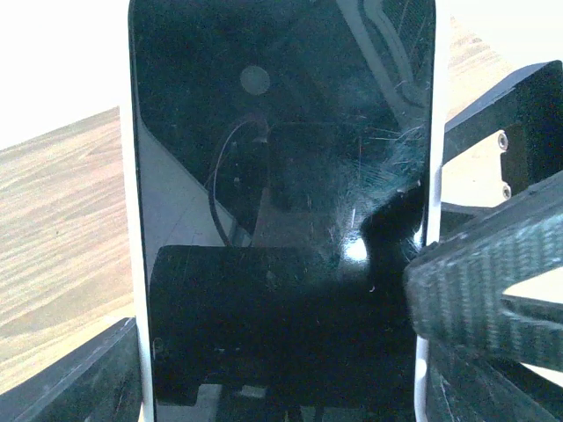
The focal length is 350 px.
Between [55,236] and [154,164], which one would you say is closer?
[154,164]

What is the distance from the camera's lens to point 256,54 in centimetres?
7.6

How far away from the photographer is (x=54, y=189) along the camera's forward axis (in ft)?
1.287

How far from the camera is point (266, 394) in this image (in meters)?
0.087

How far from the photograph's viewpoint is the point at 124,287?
34.7 cm

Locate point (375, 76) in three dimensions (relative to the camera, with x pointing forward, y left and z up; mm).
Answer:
(76, -21, 31)

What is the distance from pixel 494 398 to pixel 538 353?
0.042 ft

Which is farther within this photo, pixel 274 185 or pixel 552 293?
pixel 552 293

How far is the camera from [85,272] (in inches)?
13.84

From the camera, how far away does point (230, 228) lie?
8.2 cm

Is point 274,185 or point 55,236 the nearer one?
point 274,185

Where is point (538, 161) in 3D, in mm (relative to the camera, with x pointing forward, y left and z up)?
(122, -92, 19)

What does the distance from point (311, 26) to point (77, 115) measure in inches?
18.54

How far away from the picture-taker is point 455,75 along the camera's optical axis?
0.502 m

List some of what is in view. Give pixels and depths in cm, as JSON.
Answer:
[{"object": "black screen", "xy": [281, 176], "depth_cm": 7.9}]

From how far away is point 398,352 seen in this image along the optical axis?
84mm

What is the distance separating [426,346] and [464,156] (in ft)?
1.385

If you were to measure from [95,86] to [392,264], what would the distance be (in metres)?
0.489
